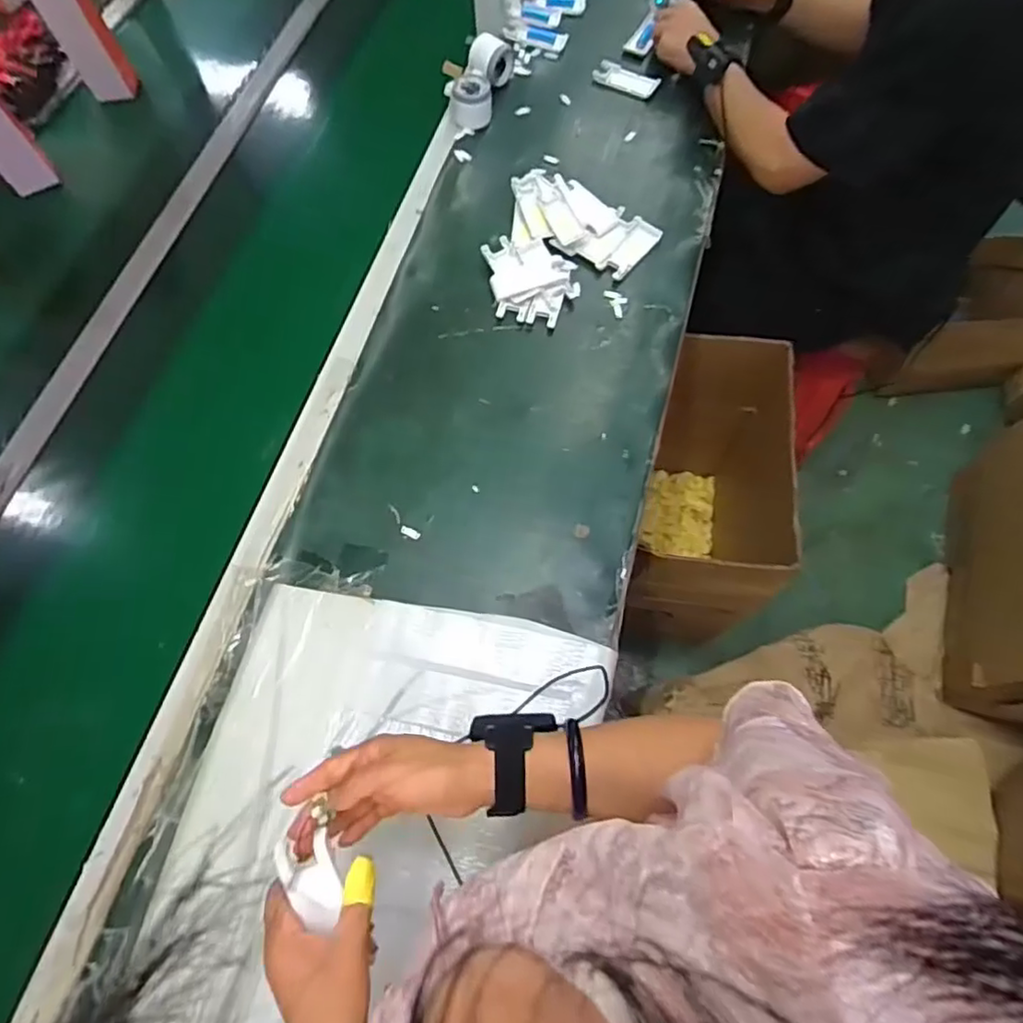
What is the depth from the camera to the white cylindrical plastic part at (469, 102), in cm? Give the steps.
Edge pixels: (469, 73), (469, 131)
Real size parallel to the image plane ≈ 9.0 cm
Size in the image = 131 - 73 = 58 px
Focal length ≈ 630 px
Depth = focal length · real size / size in the image = 630 · 9.0 / 58 = 97.8 cm
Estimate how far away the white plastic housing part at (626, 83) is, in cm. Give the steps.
Edge pixels: (593, 70), (655, 92)
Real size parallel to the image plane ≈ 10.6 cm
Size in the image = √((655 - 593)² + (92 - 70)²) = 66 px
Depth = focal length · real size / size in the image = 630 · 10.6 / 66 = 101.2 cm
